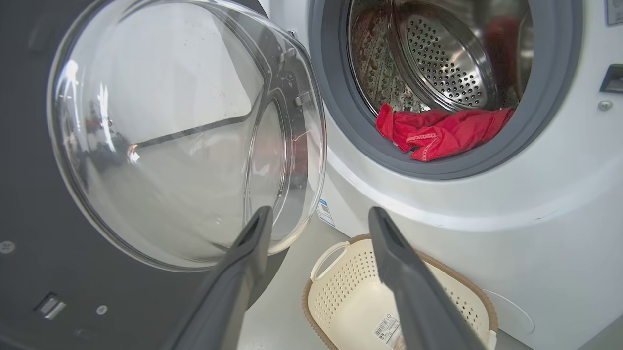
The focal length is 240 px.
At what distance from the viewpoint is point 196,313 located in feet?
0.195

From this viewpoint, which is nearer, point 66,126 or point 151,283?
point 66,126

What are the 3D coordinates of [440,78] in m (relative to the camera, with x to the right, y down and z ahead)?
(0.338, -0.255, 0.653)

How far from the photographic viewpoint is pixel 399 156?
426 millimetres

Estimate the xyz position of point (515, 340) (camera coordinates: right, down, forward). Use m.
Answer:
(0.385, 0.312, 0.414)

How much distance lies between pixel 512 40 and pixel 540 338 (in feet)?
1.839

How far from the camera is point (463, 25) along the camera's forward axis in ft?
1.822

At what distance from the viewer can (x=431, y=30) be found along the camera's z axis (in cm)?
61.6

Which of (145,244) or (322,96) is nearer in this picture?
(145,244)

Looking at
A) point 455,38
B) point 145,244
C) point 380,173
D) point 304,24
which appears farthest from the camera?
point 455,38

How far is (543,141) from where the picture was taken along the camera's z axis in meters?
0.244

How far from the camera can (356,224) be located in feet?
2.010

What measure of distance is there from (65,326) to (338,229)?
2.017 feet

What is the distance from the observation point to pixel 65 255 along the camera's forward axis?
0.160 m

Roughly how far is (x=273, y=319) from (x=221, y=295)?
0.608 metres

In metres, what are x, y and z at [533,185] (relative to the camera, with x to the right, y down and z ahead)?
(0.256, 0.012, 0.271)

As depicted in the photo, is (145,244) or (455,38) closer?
(145,244)

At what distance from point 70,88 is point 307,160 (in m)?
0.222

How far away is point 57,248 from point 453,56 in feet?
2.505

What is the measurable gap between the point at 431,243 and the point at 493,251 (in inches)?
4.12

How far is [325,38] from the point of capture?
39.8 cm

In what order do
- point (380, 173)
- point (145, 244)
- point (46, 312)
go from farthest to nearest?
point (380, 173) → point (145, 244) → point (46, 312)

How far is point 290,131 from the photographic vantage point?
0.294m
